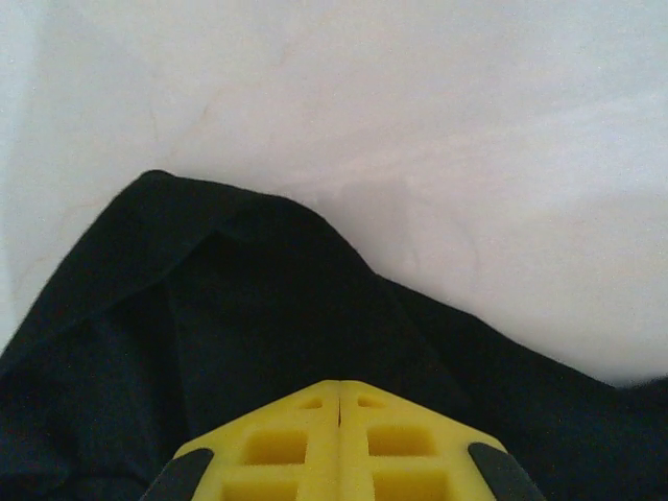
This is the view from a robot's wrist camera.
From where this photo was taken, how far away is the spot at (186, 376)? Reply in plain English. It's roughly 12.2cm from the lens.
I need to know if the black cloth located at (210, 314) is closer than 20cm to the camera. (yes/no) yes
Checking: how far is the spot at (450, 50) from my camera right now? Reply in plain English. It's 12.1cm away.
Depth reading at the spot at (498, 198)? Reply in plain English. 12.4cm from the camera.
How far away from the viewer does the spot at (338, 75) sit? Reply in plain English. Maybe 12.4cm.
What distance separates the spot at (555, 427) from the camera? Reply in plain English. Its depth is about 11.9cm.
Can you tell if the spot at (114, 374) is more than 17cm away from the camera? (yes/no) no
